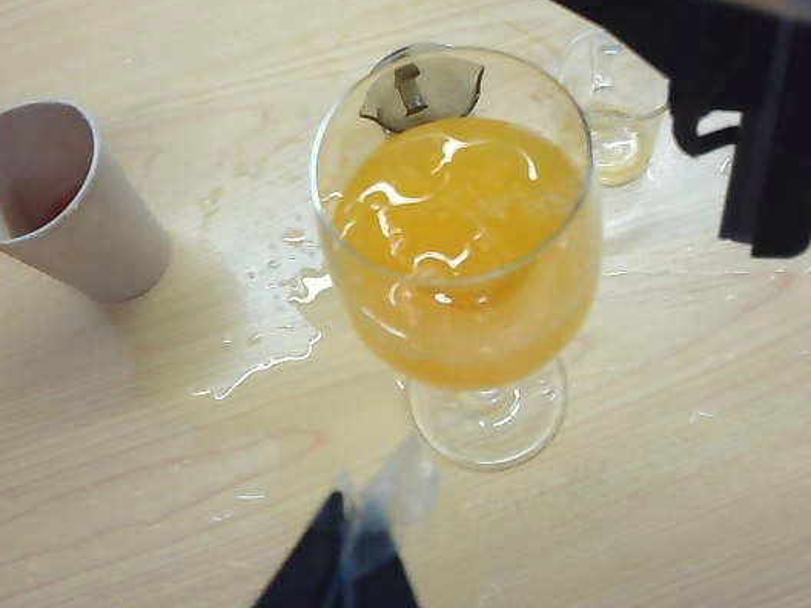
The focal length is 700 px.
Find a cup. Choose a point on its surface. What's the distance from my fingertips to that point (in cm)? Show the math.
Where the fingertips would meet: pixel (350, 520), depth: about 9.5 cm
Cup: pixel (83, 228), depth: about 31.2 cm
Ahead = object depth - fingertip depth = 31.2 - 9.5 = 21.7 cm
Right of the fingertips: about -14.0 cm
Down from the fingertips: about -4.4 cm
Straight-line distance = sqrt(ahead^2 + right^2 + down^2) = sqrt(21.7^2 + (-14.0)^2 + (-4.4)^2) = 26.2 cm
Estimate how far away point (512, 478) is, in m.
0.314
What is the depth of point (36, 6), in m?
0.503
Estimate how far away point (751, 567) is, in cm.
28.6
